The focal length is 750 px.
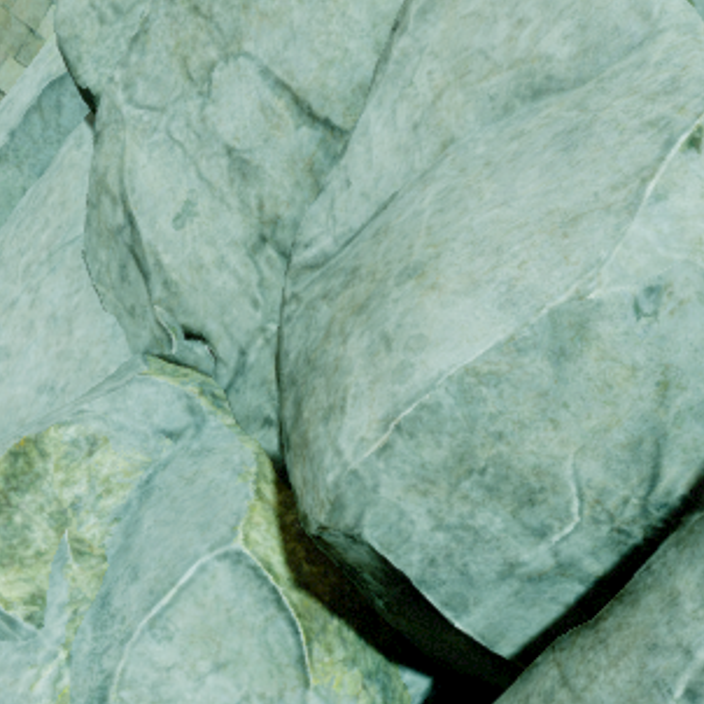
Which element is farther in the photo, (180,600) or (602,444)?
(180,600)

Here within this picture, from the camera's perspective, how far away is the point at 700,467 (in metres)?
2.23

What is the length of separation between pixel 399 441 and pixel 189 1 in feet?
10.4

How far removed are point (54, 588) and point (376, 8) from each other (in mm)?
3113

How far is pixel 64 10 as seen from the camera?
18.6 feet

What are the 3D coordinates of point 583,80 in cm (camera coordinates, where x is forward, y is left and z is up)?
(284, -75, 86)

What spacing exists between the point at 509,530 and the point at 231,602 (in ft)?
4.54

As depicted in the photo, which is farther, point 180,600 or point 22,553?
point 22,553

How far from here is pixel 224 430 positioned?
3.94 meters

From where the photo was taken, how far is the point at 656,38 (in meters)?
2.72

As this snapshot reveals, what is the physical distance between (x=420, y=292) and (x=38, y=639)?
235 cm

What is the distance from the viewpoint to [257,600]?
307 centimetres

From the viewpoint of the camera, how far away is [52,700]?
9.91ft

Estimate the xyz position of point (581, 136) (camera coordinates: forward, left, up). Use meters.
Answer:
(2.53, -0.67, 0.61)

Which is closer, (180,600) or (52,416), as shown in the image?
(180,600)

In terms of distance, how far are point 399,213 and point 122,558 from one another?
202 cm

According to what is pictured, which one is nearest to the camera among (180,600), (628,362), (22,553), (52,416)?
(628,362)

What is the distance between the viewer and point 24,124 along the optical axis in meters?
7.29

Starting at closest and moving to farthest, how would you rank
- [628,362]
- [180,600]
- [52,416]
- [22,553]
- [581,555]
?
[628,362] → [581,555] → [180,600] → [22,553] → [52,416]

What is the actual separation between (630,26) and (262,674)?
274 cm

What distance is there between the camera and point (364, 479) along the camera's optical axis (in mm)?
2281

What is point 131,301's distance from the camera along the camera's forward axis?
4.68m

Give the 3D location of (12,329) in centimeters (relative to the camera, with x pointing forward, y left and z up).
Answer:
(538, 251, 14)
